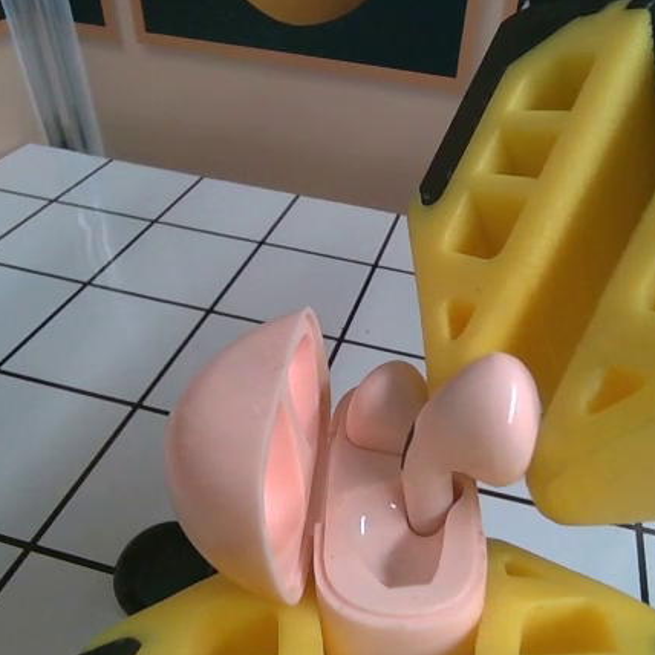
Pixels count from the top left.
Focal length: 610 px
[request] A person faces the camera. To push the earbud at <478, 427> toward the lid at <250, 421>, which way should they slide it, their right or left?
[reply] right
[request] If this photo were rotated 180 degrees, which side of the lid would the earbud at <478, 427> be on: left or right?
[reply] left
